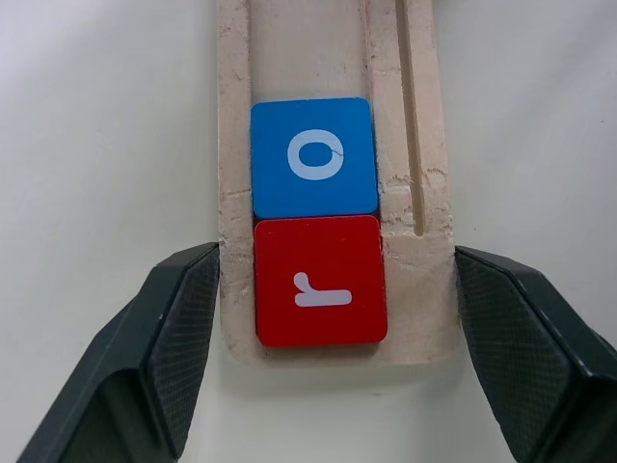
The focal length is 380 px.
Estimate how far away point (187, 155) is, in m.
0.129
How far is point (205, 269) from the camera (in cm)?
8.8
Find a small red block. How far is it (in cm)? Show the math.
Location: (320, 286)
Edges: (316, 218), (323, 345)
Apparent span = sqrt((323 - 316)^2 + (345 - 218)^2) = 127 px
Physical span ≈ 3.2 cm
Depth = focal length * physical span / apparent span = 380 * 3.2 / 127 = 9.6 cm
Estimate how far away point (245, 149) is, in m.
0.104
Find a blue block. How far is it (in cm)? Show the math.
Location: (311, 145)
Edges: (252, 161), (373, 155)
Apparent span = sqrt((373 - 252)^2 + (161 - 155)^2) = 121 px
Physical span ≈ 3.3 cm
Depth = focal length * physical span / apparent span = 380 * 3.3 / 121 = 10.4 cm
